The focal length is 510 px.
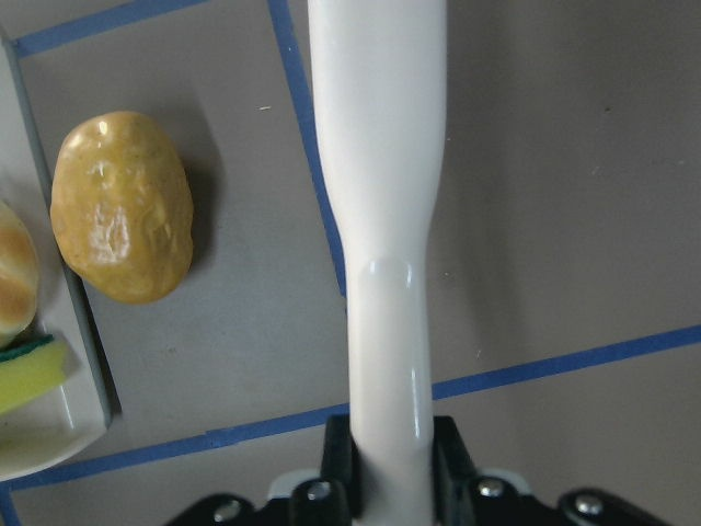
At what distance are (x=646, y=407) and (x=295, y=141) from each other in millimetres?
248

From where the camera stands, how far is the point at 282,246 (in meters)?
0.280

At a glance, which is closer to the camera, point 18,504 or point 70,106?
point 70,106

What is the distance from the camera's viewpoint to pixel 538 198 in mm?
272

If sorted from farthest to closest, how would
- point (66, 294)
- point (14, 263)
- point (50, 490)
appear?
point (50, 490)
point (66, 294)
point (14, 263)

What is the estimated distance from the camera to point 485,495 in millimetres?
111

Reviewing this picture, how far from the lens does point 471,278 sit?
280 mm

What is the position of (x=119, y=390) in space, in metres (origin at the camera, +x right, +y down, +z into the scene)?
(-0.137, 0.074, 0.299)

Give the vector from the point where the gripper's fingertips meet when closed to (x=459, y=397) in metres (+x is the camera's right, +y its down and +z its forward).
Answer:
(0.049, 0.018, 0.132)

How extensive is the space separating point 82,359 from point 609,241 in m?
0.302

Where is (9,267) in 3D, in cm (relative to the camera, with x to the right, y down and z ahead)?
(-17.4, 0.2, 25.8)

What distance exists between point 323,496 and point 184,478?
232 millimetres

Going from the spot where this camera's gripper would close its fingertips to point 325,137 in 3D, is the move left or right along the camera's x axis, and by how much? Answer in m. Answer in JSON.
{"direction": "left", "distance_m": 0.020}

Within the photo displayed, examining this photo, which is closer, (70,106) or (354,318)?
(354,318)

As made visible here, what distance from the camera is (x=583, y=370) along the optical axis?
287 millimetres

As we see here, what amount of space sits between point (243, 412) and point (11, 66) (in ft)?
0.745

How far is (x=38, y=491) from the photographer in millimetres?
313

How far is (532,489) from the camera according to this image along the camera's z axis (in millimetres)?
300

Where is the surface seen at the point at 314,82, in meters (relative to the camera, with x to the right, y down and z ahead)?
(-0.012, -0.056, 0.158)

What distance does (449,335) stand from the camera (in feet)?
0.939

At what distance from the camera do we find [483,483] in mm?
115

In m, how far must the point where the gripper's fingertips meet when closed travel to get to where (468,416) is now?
0.147

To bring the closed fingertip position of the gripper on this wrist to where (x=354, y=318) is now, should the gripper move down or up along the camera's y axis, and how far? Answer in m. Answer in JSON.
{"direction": "up", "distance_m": 0.042}

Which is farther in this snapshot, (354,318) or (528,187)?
(528,187)

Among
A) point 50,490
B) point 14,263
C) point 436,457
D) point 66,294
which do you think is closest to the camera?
point 436,457

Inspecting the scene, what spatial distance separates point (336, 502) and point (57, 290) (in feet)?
0.808

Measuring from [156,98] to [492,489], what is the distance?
0.249 m
